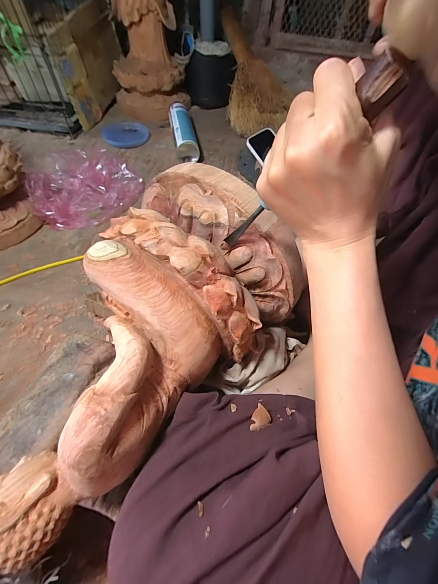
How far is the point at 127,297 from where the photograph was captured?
0.246 m

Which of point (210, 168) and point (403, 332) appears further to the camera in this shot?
point (403, 332)

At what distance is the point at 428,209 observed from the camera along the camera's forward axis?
28.8 centimetres

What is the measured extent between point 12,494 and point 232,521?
0.182 meters

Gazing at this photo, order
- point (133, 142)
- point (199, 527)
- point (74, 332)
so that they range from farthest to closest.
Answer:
point (133, 142), point (74, 332), point (199, 527)

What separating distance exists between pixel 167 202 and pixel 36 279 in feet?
1.188

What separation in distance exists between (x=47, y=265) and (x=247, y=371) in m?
0.454

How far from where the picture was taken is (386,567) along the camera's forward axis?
0.130 meters

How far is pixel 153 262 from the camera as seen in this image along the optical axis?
0.851 feet

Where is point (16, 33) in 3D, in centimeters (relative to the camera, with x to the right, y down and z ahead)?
(-48.3, -61.8, 63.0)

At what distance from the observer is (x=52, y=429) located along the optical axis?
28.3 cm

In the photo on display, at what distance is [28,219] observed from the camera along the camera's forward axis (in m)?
0.561

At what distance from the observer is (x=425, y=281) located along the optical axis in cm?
33.2

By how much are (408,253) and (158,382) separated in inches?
13.17

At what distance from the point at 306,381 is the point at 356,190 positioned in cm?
22.2

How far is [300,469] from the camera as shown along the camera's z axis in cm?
20.1

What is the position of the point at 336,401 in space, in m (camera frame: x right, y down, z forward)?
(0.078, 0.072, 0.174)

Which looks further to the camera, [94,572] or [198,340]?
[94,572]

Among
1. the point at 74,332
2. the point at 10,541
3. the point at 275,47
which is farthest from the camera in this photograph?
the point at 275,47

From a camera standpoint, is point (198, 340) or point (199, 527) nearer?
point (199, 527)

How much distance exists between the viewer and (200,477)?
19.8cm

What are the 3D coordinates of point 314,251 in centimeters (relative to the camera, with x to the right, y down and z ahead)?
(7.1, -3.0, 19.5)

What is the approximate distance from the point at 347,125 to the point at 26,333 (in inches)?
20.62
